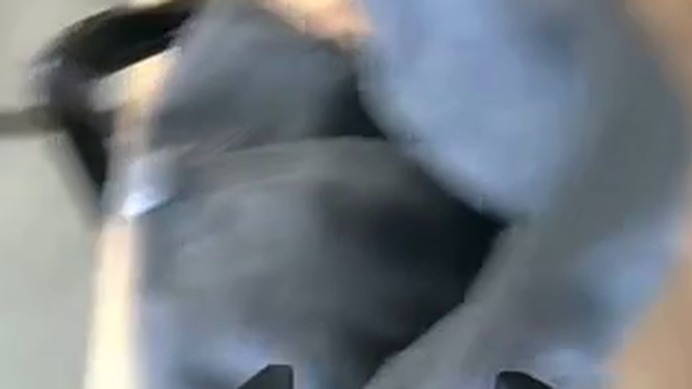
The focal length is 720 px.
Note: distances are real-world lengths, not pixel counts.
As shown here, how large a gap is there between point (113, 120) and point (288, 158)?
0.239 m

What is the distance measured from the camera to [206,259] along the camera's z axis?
16.8cm

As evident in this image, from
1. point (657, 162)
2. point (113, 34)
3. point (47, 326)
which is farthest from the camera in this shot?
point (47, 326)

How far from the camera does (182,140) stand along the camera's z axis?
0.194 m

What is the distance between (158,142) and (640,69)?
118mm

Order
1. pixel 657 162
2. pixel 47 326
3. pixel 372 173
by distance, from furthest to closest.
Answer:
pixel 47 326 > pixel 372 173 > pixel 657 162

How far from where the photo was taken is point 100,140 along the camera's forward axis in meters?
0.396

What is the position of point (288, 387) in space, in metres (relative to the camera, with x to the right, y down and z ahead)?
(-0.008, 0.026, 0.095)

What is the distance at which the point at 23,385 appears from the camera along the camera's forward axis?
1181 mm

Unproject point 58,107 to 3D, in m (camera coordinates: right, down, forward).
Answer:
(-0.151, -0.045, 0.384)

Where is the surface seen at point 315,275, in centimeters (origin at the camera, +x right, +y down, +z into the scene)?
(-0.7, 1.9, 16.4)

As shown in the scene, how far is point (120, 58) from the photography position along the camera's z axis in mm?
381

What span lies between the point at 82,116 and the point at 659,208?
0.323 metres

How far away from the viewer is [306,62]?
21.4 centimetres

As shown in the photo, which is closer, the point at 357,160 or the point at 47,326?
the point at 357,160

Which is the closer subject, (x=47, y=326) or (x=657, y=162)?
(x=657, y=162)

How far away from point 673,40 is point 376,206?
323 mm

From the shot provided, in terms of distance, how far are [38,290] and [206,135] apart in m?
1.222

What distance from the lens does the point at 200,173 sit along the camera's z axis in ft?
0.605

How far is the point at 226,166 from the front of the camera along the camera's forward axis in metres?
0.186

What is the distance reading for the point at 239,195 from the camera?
0.177 meters

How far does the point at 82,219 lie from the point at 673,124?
4.437ft
